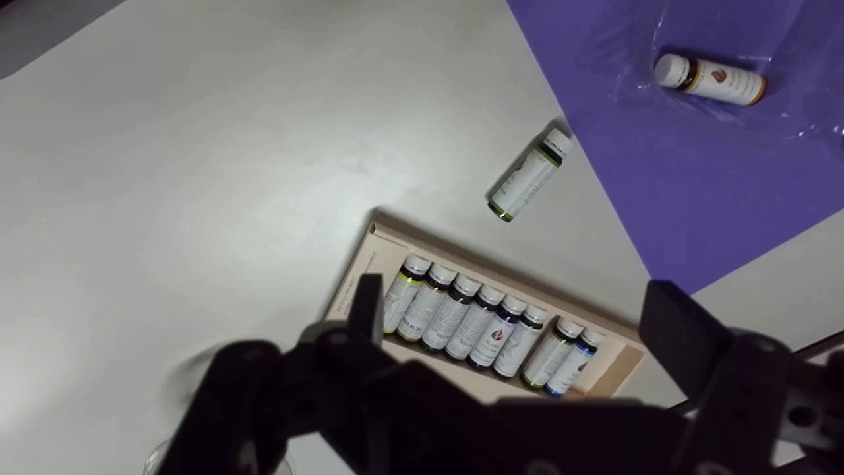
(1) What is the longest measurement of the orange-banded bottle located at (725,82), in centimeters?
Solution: 8.3 centimeters
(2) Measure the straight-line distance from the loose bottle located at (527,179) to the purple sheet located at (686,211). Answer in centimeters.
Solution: 15.8 centimeters
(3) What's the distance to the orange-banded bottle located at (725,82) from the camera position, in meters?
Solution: 0.350 meters
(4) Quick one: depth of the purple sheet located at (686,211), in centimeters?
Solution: 42.2 centimeters
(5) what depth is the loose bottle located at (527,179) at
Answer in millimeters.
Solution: 373 millimeters
